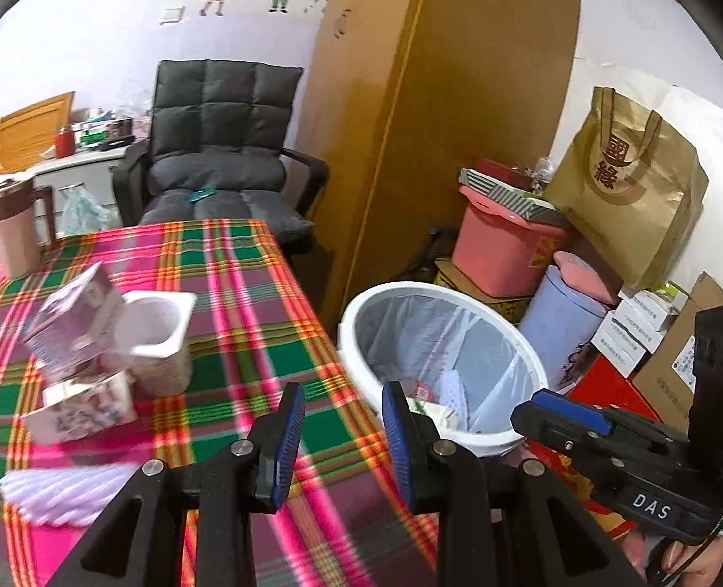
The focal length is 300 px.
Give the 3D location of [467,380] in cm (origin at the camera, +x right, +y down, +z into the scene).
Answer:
(15.8, 12.6, 41.6)

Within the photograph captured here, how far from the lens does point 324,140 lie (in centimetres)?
82.5

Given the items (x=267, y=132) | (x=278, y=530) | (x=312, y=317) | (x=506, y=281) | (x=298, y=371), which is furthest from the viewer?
(x=267, y=132)

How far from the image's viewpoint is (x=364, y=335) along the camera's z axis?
0.37 metres

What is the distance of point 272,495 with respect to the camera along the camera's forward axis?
0.196ft

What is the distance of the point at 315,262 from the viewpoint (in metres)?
0.88

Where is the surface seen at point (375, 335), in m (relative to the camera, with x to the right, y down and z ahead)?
(0.019, 0.054, 0.391)

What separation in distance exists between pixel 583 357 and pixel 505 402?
0.40m

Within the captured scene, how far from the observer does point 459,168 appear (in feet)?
2.11

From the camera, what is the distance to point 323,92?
827mm

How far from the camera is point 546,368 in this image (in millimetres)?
577

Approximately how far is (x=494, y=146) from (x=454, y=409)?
62.8 cm

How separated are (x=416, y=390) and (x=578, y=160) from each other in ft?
1.75

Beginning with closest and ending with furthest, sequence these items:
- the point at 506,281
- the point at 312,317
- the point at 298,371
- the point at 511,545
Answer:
the point at 511,545
the point at 298,371
the point at 312,317
the point at 506,281

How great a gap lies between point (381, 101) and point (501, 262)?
1.376 ft

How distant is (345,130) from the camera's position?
0.68 m

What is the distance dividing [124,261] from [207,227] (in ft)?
0.48

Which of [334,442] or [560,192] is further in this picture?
[560,192]

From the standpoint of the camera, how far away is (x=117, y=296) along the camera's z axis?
5.91 inches

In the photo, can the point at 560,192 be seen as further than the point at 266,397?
Yes

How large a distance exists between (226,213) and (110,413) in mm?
546

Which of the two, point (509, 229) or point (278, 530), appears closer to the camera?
point (278, 530)

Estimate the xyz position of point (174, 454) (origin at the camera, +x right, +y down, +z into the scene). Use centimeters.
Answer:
(-12.1, 10.3, 14.8)
